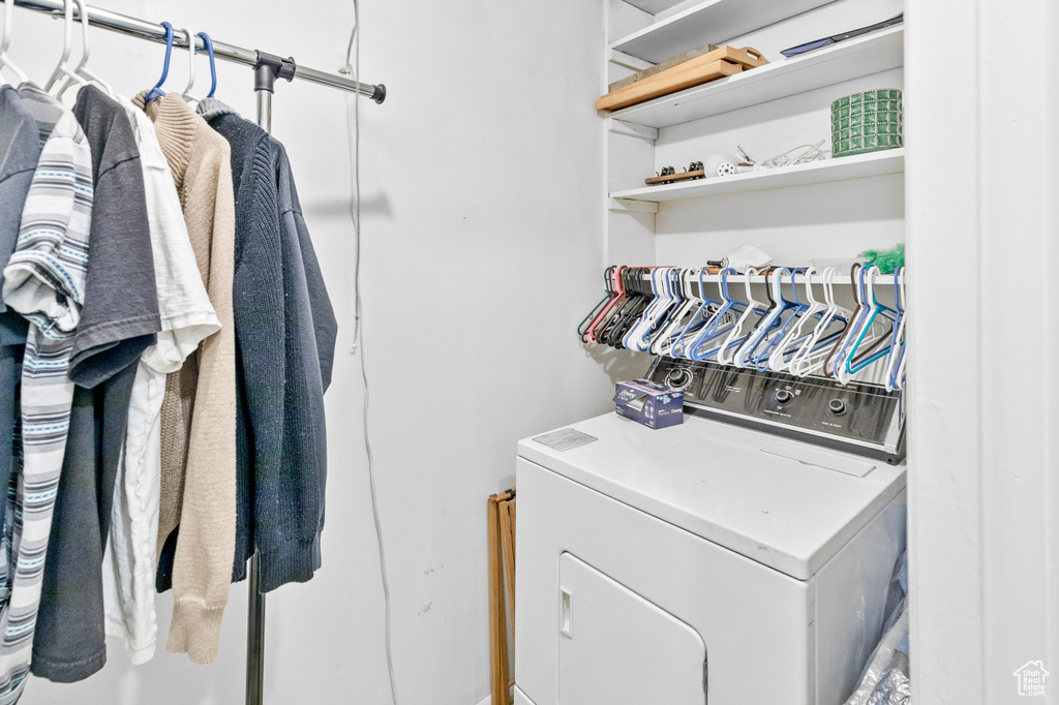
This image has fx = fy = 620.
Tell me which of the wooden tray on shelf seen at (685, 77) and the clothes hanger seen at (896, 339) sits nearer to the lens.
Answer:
the clothes hanger
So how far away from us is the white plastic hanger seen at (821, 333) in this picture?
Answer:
1.34 m
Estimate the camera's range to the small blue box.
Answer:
1.41 m
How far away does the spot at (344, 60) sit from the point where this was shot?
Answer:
1.23 m
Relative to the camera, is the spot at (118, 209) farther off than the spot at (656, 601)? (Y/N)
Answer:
N
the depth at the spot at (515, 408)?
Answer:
1.55 m
